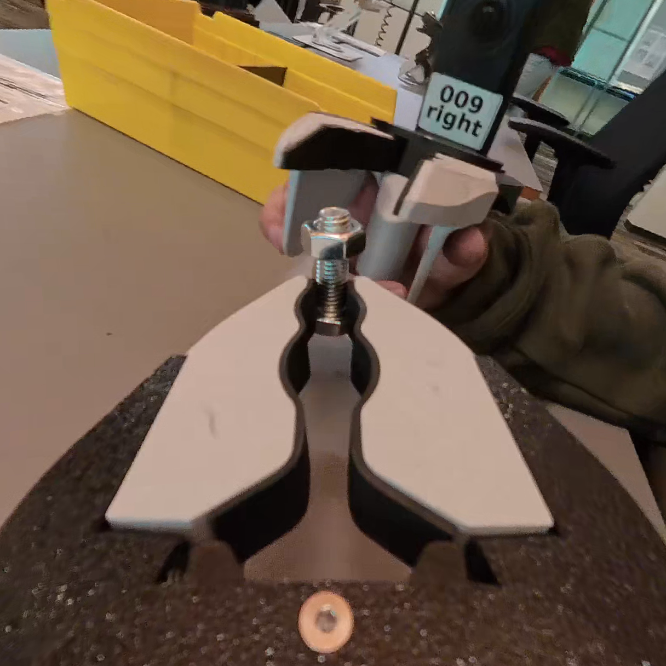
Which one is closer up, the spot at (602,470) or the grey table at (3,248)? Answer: The spot at (602,470)
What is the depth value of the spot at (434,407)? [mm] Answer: 82 millimetres
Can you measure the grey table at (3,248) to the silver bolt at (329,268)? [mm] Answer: 238 millimetres
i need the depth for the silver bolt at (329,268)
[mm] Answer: 123 millimetres
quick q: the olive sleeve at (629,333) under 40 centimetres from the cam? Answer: Yes
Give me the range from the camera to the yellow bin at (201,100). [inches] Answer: 14.3 inches
